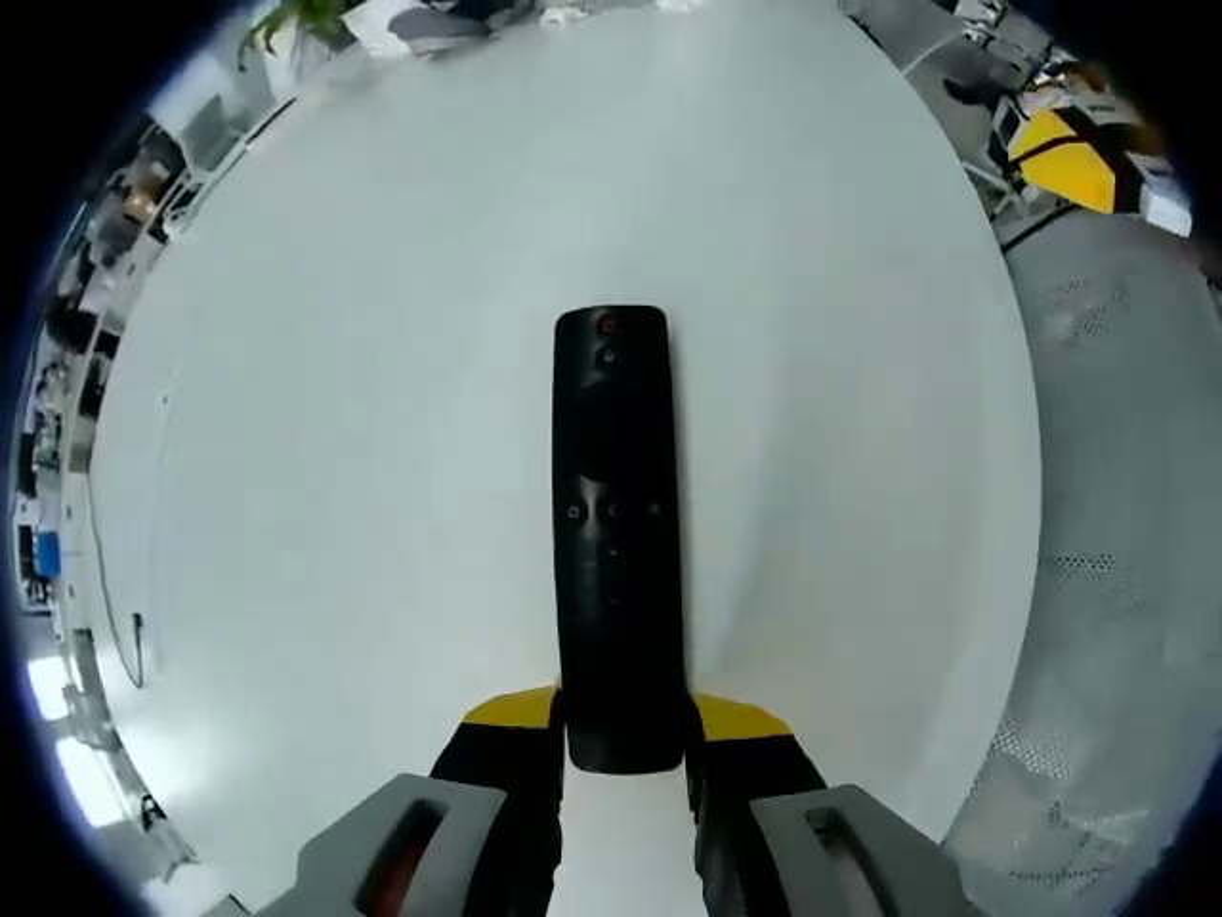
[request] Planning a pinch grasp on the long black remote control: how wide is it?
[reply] ~0.035 meters.
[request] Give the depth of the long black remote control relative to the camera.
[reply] ~0.112 meters.
